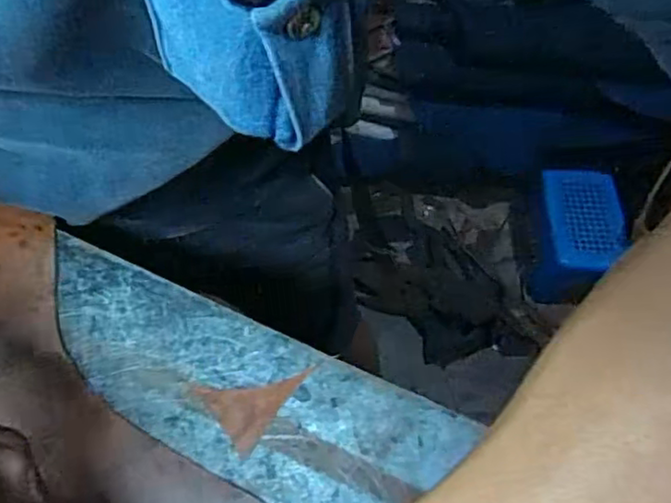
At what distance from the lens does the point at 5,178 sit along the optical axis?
346 mm

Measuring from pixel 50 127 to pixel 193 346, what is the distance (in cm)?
15.4

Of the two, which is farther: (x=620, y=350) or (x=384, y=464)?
(x=384, y=464)

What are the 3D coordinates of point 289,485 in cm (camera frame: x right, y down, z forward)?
(-2.4, 12.5, 34.2)

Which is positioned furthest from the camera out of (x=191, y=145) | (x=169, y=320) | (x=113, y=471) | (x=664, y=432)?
(x=169, y=320)

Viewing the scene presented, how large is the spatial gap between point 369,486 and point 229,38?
0.252 meters

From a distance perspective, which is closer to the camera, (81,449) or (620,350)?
(620,350)

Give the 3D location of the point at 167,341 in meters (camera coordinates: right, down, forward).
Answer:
(-0.098, 0.052, 0.371)

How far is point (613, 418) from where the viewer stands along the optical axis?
5.78 inches

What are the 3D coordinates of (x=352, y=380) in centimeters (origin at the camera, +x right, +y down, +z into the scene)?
(1.0, 7.4, 36.7)

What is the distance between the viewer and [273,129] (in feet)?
0.687

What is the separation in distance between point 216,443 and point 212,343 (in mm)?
57

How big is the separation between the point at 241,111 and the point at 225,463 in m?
0.216

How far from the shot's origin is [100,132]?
0.270m

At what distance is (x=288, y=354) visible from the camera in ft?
1.215

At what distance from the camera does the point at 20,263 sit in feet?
1.246

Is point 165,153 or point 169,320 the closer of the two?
point 165,153

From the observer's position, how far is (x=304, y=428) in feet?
1.164

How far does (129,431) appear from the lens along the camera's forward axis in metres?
0.349

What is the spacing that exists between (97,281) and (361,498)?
19.9 cm

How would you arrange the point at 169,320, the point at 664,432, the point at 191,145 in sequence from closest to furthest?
the point at 664,432, the point at 191,145, the point at 169,320

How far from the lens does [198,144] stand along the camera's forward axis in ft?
0.889

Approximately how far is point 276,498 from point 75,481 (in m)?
0.107
